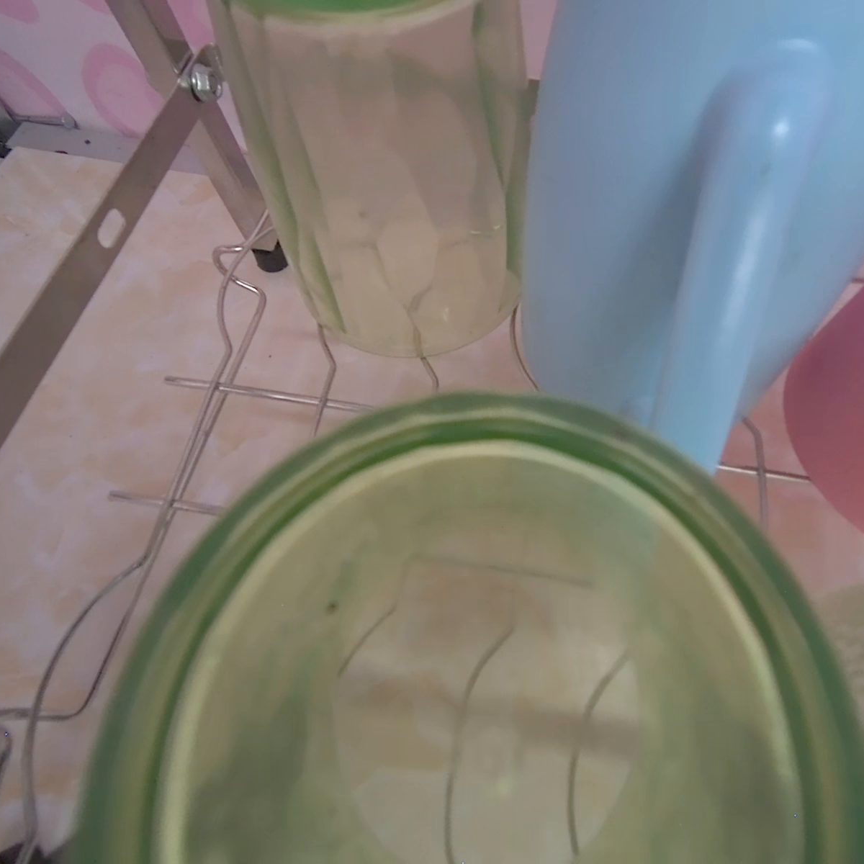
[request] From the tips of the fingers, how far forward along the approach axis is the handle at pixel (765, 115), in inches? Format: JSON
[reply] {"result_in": 0.6}
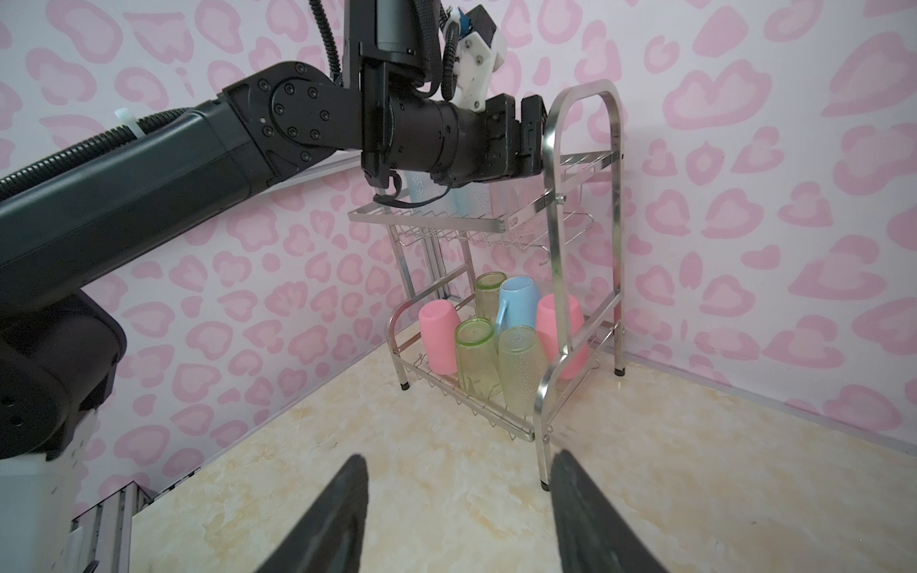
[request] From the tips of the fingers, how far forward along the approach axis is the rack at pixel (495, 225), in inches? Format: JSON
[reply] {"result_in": 8.4}
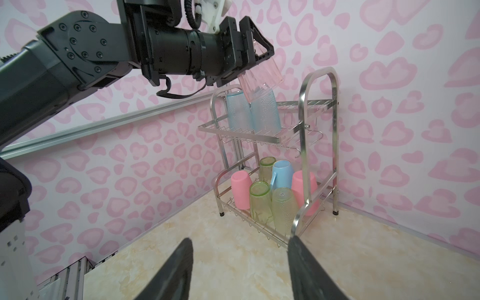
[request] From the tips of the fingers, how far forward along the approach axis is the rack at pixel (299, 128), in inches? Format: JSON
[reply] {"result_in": 9.7}
